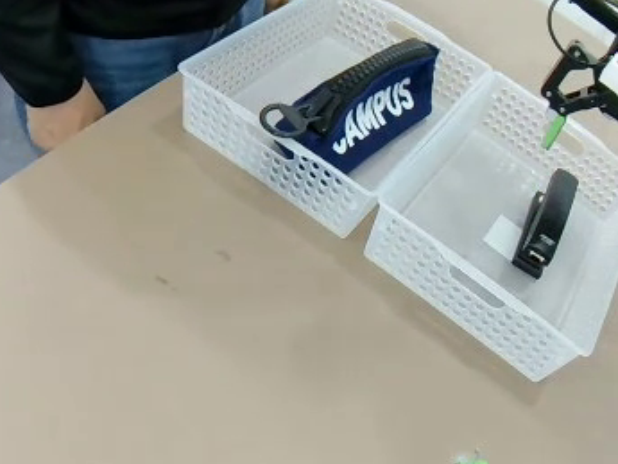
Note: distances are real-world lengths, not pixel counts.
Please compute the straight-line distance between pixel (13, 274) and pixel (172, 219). 142 millimetres
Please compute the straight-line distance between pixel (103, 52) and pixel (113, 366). 390 millimetres
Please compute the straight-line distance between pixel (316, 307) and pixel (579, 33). 776 millimetres
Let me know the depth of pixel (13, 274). 465 millimetres
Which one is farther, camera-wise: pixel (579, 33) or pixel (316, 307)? pixel (579, 33)
